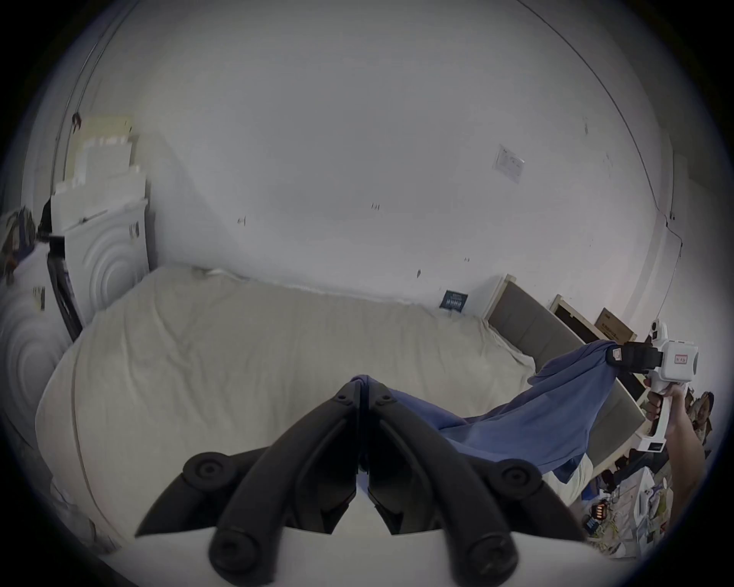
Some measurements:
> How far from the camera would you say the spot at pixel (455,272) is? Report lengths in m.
1.213 meters
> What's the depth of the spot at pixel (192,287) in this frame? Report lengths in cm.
74.4 centimeters
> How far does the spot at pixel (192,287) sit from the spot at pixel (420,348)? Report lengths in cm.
102.2 centimeters
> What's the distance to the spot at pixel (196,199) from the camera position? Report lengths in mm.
817 millimeters
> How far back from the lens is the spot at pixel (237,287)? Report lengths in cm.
86.4 centimeters
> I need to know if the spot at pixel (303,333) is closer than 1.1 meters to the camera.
Yes
